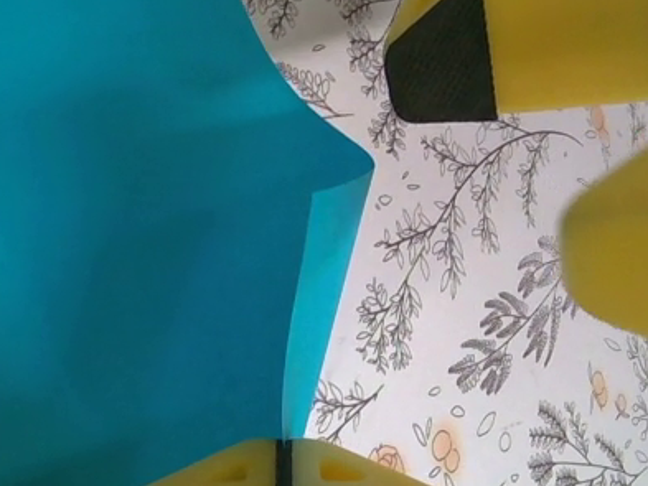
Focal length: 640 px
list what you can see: blue sheet, yellow gripper fingers, yellow object with dark end, yellow rounded object, plant-print surface
From the camera's point of view, is point (205,243) more than 100 millimetres away? Yep.
Estimate the distance that separates point (350,94) and the floral table at pixel (480,287). 75 millimetres.
Is it point (50,323) or the floral table at pixel (480,287) that's farther from the camera? The floral table at pixel (480,287).
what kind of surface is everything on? white surface printed with leafy branches
How much is the distance from point (516,323) to point (205,243)? 126 millimetres.
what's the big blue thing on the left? It looks like a thin, flexible sheet, maybe paper or plastic, with a bent edge.
